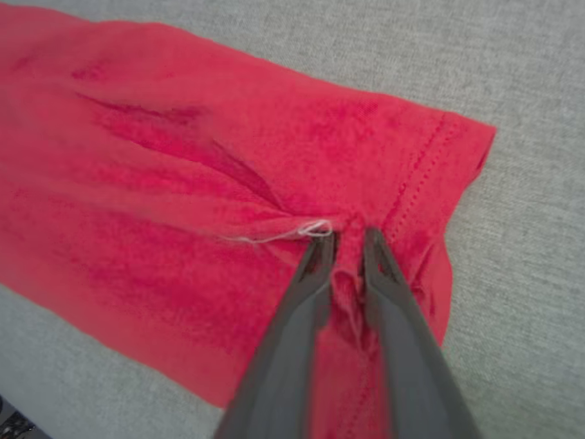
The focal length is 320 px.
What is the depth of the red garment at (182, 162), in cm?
13.7
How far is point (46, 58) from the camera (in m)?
0.16
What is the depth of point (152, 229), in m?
0.14
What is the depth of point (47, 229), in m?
0.15
